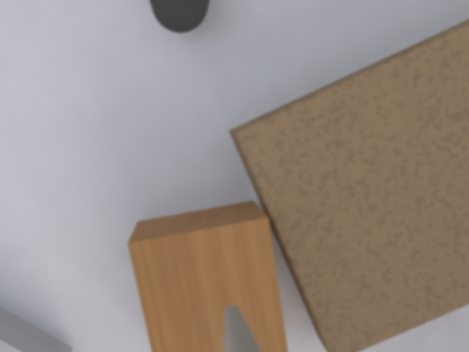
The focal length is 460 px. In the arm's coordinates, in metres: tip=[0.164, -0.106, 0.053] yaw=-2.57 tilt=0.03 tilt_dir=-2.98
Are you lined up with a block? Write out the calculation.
Block: at (198, 289)
Where the gripper would land: (131, 236)
Offset right in the image ≈ 0.029 m
Offset up in the image ≈ -0.010 m
Image right, in the arm's axes = (cos(yaw), sin(yaw)) = (cos(-2.57), sin(-2.57)) = (-0.841, -0.541)
Image up, in the arm's axes = (-sin(yaw), cos(yaw)) = (0.541, -0.841)
Move = offset right * image right + offset up * image up = 0.029 * (-0.841, -0.541) + (-0.010) * (0.541, -0.841) = (-0.030, -0.007) m
Goal = tip + move = (0.164, -0.106) + (-0.030, -0.007) = (0.134, -0.113) m
Length of the move = sqrt((-0.030)^2 + (-0.007)^2) = 0.031 m
Lined up (within 0.02 m)? 0.031 >= 0.02, so no
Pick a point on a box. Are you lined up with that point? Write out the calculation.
Box: at (435, 168)
Where the gripper would land: (131, 236)
Offset right in the image ≈ 0.121 m
Offset up in the image ≈ 0.035 m
Image right, in the arm's axes = (cos(yaw), sin(yaw)) = (cos(-2.57), sin(-2.57)) = (-0.841, -0.541)
Image up, in the arm's axes = (-sin(yaw), cos(yaw)) = (0.541, -0.841)
Move = offset right * image right + offset up * image up = 0.121 * (-0.841, -0.541) + 0.035 * (0.541, -0.841) = (-0.083, -0.095) m
Goal = tip + move = (0.164, -0.106) + (-0.083, -0.095) = (0.081, -0.201) m
Length of the move = sqrt((-0.083)^2 + (-0.095)^2) = 0.126 m
Lined up (within 0.02 m)? 0.126 >= 0.02, so no
